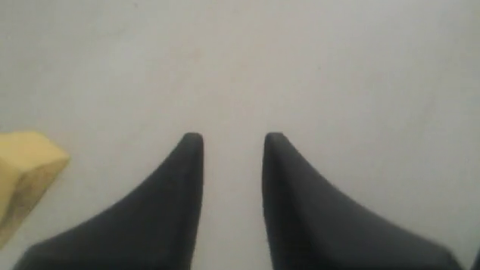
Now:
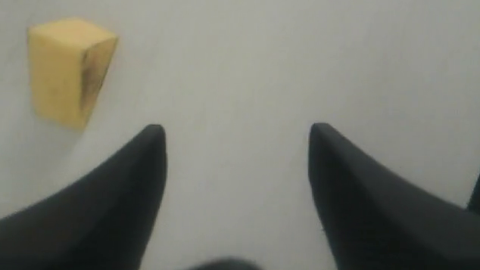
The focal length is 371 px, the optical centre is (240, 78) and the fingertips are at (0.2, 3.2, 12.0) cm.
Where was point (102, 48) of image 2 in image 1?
[44, 171]
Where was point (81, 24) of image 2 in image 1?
[35, 139]
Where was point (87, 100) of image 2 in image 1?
[8, 223]
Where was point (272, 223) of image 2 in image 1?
out of view
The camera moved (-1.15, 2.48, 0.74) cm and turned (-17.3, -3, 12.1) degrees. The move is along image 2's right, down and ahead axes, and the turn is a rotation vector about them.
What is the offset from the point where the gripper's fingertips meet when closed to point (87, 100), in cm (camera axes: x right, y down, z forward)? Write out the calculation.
Match in image 1: (8, 223)
Lens distortion: small
Without the rotation = (8, 223) rotated by (17.3, 3, -12.1) degrees = (72, 140)
Parallax in y = 140 - 100 = 40 px
Pixels from centre = 140 - 78 = 62 px
Depth = (focal length * move down - pixels from centre * move ahead) / parallax = (371 * 2.48 - 62 * 0.74) / 40 = (920.08 - 45.88) / 40 = 874.2 / 40 = 21.9 cm
Right of the camera = (x - centre x) * depth / focal length = (87 - 240) * 21.9 / 371 = -9.0 cm
Down from the camera = (y - centre y) * depth / focal length = (100 - 78) * 21.9 / 371 = 1.3 cm
From the fingertips = (right, down, depth) - fingertips = (-9.0, 1.3, 21.9) - (0.2, 3.2, 12.0) = (-9.2, -1.9, 9.9) cm
Between the fingers? no
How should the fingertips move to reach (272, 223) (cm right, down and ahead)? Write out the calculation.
Match in image 1: out of view, so can't triangulate
Estimated depth ~ 24.6 cm
Right of the camera = (x - centre x) * depth / focal length = (272 - 240) * 24.6 / 371 = 2.1 cm
Down from the camera = (y - centre y) * depth / focal length = (223 - 78) * 24.6 / 371 = 9.6 cm
From the fingertips = (right, down, depth) - fingertips = (2.1, 9.6, 24.6) - (0.2, 3.2, 12.0) = (1.9, 6.4, 12.6) cm
Between the fingers? no
